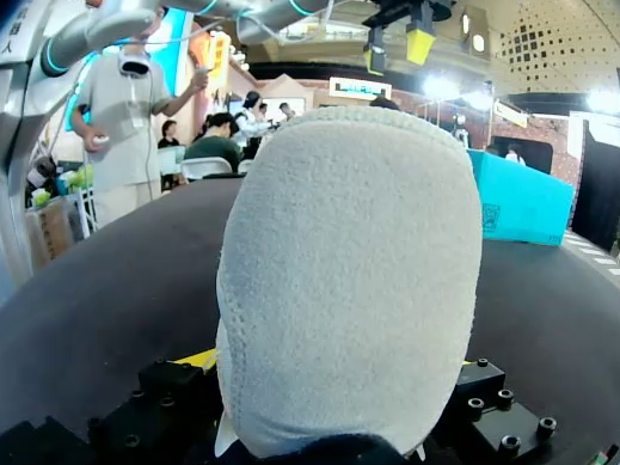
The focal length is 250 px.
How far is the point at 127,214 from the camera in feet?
1.400

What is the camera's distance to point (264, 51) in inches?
212.83

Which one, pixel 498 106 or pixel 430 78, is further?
pixel 430 78

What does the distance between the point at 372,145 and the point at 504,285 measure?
0.264 metres

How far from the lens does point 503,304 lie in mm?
180

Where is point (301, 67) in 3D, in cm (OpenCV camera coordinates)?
(-26.9, -430.5, 553.3)

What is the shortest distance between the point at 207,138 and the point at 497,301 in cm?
193.9

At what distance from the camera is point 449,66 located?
434.9cm

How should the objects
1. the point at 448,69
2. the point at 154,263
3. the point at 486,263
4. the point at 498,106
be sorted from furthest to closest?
1. the point at 448,69
2. the point at 498,106
3. the point at 486,263
4. the point at 154,263

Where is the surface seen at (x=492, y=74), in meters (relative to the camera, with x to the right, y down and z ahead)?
(4.119, -3.862, 3.828)

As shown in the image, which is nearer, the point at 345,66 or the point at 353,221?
the point at 353,221

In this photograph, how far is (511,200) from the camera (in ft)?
1.046

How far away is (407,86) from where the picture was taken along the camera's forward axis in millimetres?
5054

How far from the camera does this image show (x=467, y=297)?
0.053m

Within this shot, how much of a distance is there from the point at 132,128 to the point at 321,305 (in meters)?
1.157

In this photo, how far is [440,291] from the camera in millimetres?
52

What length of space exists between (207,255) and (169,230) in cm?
13.0

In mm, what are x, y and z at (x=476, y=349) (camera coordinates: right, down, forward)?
(115, 79, 133)

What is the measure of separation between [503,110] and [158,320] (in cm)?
653.2

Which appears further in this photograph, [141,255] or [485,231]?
[485,231]

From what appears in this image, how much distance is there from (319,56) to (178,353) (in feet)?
23.044

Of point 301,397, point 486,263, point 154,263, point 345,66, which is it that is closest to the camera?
point 301,397

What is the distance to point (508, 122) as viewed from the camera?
395.5 centimetres
